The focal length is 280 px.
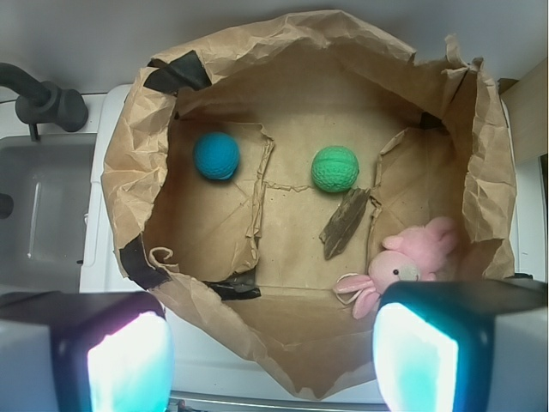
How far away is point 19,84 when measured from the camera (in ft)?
0.772

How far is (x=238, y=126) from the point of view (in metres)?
0.272

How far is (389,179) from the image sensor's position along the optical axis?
25.8 cm

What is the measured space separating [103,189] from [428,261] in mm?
247

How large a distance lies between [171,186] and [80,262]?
191 millimetres

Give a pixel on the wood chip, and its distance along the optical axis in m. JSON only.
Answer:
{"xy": [345, 221], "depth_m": 0.251}

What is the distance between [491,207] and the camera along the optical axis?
15.9 centimetres

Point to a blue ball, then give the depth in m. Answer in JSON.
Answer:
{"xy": [216, 155], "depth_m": 0.243}

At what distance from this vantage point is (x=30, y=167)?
35.3 centimetres

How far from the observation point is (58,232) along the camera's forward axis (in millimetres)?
359

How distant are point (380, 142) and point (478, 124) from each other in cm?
10.8

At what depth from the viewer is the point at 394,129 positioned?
26.4cm

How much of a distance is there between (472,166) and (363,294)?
125 mm

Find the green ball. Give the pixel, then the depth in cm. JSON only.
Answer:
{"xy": [334, 168], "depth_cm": 23.5}

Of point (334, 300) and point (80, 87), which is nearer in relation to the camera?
point (334, 300)

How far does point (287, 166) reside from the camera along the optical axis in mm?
273

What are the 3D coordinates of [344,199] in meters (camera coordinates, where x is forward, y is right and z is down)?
(0.260, 0.077, -0.010)

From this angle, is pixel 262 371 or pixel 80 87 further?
pixel 80 87

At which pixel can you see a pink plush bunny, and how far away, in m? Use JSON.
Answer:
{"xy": [407, 263], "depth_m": 0.221}

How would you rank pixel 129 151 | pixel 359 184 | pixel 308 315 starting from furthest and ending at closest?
pixel 359 184 → pixel 308 315 → pixel 129 151

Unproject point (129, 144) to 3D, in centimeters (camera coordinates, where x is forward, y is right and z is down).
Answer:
(17.0, -8.0, -4.0)
